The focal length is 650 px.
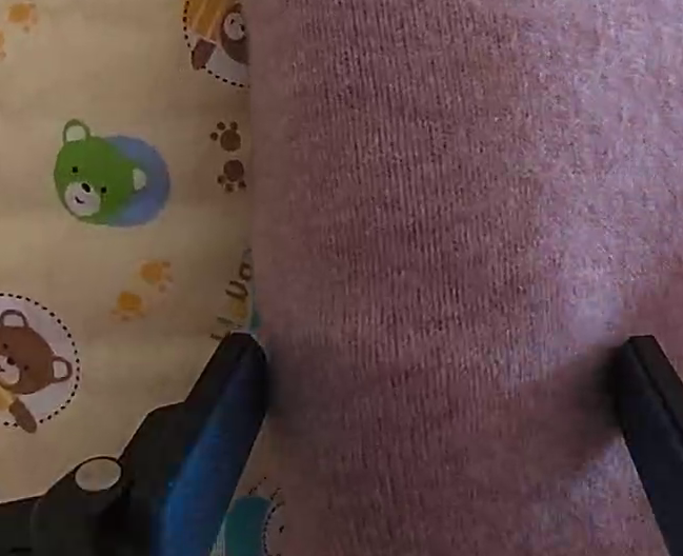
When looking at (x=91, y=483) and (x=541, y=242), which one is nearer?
(x=91, y=483)

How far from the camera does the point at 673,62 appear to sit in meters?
0.13

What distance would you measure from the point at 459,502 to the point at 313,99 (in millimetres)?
74

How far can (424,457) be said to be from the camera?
10.5 cm

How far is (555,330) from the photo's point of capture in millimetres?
109

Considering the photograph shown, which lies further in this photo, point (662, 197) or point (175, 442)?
point (662, 197)

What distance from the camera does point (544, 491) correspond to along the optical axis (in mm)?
108

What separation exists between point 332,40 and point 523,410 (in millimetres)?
73

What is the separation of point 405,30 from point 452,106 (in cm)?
1.7

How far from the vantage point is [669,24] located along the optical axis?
0.419ft

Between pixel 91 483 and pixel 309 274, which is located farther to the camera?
pixel 309 274

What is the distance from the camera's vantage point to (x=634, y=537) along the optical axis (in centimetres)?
11.2

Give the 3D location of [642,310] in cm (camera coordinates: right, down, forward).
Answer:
(5.9, 0.8, 11.8)

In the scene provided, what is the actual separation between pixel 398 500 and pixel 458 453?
1.3 centimetres

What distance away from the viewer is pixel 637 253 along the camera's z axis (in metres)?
0.12

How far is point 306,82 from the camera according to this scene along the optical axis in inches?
4.38

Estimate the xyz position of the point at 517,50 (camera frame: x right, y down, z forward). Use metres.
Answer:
(0.032, -0.042, 0.112)

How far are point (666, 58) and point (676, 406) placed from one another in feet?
0.27

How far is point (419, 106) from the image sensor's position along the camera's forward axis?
109 mm

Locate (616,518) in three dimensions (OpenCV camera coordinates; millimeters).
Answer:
(50, 48, 111)
